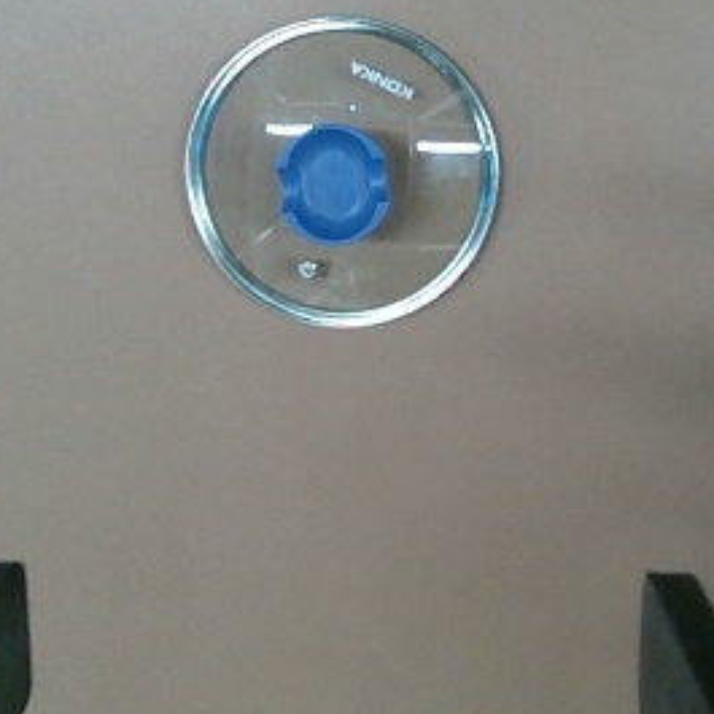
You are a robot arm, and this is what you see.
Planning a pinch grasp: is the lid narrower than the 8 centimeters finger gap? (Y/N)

N.

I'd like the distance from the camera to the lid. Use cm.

52.3

